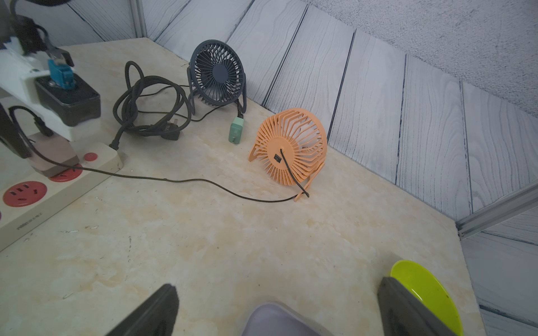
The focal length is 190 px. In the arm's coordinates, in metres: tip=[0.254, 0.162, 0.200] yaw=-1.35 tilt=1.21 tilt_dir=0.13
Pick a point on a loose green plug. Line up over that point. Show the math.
Loose green plug: at (236, 131)
Going straight down, the gripper lands at: (230, 332)
Gap right in the image ~ -0.037 m, after correcting for the viewing angle (in raw pixels, the point is right of the landing spot)
Gap up in the image ~ 0.324 m
Image right, in the arm's axes = (cos(yaw), sin(yaw)) = (cos(-1.35), sin(-1.35)) = (0.219, -0.976)
Image up, in the arm's axes = (-sin(yaw), cos(yaw)) = (0.976, 0.219)
Move = gap right * image right + gap up * image up = -0.037 * (0.219, -0.976) + 0.324 * (0.976, 0.219) = (0.308, 0.107) m
Goal = tip + move = (0.254, 0.162) + (0.308, 0.107) = (0.562, 0.269) m
Distance to move = sqrt(0.308**2 + 0.107**2) = 0.326 m
Lined up before moving (within 0.02 m)? 0.326 >= 0.02, so no
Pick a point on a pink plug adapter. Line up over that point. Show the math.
Pink plug adapter: at (53, 155)
Going straight down, the gripper lands at: (230, 332)
Gap right in the image ~ -0.252 m
Gap up in the image ~ 0.150 m
Image right, in the arm's axes = (cos(yaw), sin(yaw)) = (cos(-1.35), sin(-1.35)) = (0.219, -0.976)
Image up, in the arm's axes = (-sin(yaw), cos(yaw)) = (0.976, 0.219)
Move = gap right * image right + gap up * image up = -0.252 * (0.219, -0.976) + 0.150 * (0.976, 0.219) = (0.091, 0.279) m
Goal = tip + move = (0.254, 0.162) + (0.091, 0.279) = (0.345, 0.441) m
Distance to move = sqrt(0.091**2 + 0.279**2) = 0.293 m
Lined up before moving (within 0.02 m)? 0.293 >= 0.02, so no
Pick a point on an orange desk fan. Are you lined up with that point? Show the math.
Orange desk fan: at (290, 145)
Going straight down, the gripper lands at: (230, 332)
Gap right in the image ~ 0.060 m
Gap up in the image ~ 0.239 m
Image right, in the arm's axes = (cos(yaw), sin(yaw)) = (cos(-1.35), sin(-1.35)) = (0.219, -0.976)
Image up, in the arm's axes = (-sin(yaw), cos(yaw)) = (0.976, 0.219)
Move = gap right * image right + gap up * image up = 0.060 * (0.219, -0.976) + 0.239 * (0.976, 0.219) = (0.246, -0.006) m
Goal = tip + move = (0.254, 0.162) + (0.246, -0.006) = (0.500, 0.156) m
Distance to move = sqrt(0.246**2 + (-0.006)**2) = 0.246 m
Lined up (within 0.02 m)? 0.246 >= 0.02, so no
